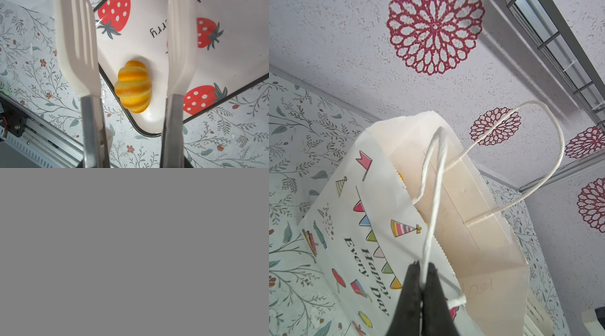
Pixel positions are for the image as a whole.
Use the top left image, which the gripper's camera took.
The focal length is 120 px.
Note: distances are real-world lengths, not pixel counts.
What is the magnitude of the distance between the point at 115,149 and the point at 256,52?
1.063 ft

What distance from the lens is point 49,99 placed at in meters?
0.309

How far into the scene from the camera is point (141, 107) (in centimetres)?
21.8

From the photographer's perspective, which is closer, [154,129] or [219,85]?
[219,85]

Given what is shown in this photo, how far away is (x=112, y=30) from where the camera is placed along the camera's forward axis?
24.2 centimetres

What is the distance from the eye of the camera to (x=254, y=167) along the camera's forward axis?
224 mm

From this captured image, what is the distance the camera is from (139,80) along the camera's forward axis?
20.2 cm

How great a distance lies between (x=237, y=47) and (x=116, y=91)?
0.217 meters

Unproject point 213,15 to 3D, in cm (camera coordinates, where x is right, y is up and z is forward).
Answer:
(13.4, 10.9, 20.0)

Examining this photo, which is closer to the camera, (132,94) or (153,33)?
(132,94)

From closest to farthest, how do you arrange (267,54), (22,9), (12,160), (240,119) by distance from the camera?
(267,54) < (240,119) < (22,9) < (12,160)

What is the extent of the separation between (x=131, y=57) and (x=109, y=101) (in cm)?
10.4

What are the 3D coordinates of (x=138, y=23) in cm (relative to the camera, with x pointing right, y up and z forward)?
(0.8, 10.9, 22.8)

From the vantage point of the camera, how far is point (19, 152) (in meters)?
0.358

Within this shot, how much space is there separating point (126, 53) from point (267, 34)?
9.21 inches

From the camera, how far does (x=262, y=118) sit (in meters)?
0.209

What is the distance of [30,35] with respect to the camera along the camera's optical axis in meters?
0.294
